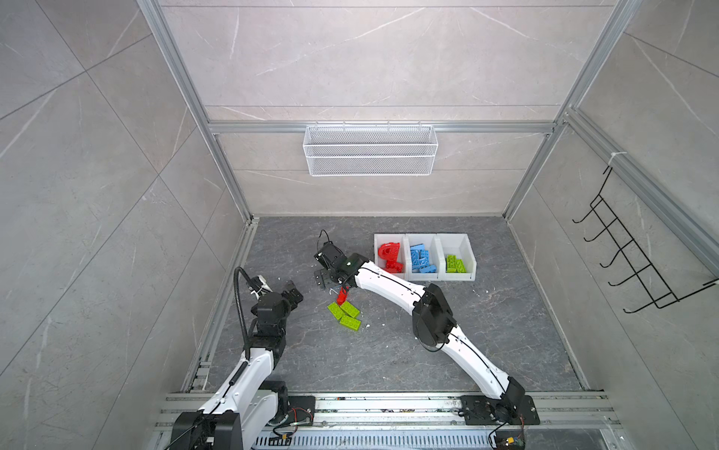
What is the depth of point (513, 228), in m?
1.259
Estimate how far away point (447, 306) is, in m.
0.656
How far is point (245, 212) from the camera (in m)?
1.223
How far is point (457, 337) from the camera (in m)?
0.646
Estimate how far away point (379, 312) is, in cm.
94.2
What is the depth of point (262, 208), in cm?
124.5
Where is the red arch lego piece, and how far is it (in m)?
(389, 251), 1.045 m
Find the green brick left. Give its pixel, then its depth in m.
(336, 310), 0.935 m
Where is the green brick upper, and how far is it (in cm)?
(346, 306), 93.5 cm
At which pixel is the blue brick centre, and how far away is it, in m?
(416, 261), 1.005 m
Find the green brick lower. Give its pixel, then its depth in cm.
(355, 324), 89.6 cm
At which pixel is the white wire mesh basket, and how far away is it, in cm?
(410, 153), 89.9 cm
